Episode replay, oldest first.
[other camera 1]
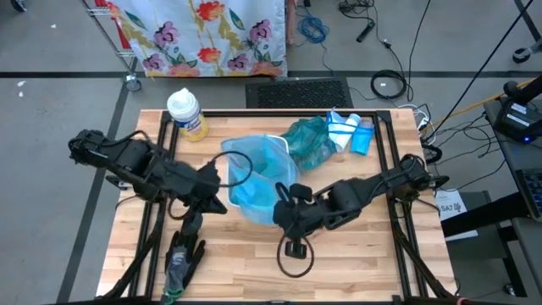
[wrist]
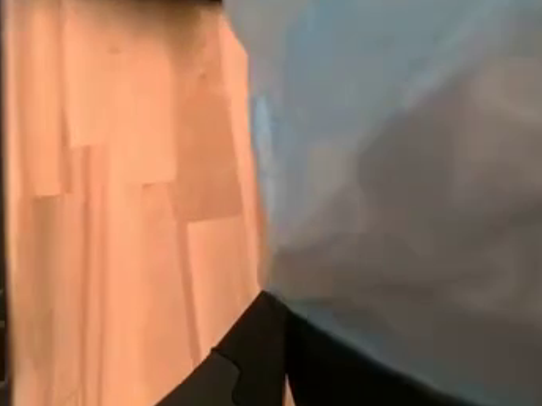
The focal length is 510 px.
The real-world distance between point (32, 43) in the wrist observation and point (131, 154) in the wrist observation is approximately 0.139 m.
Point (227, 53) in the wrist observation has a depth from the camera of 0.415 m.
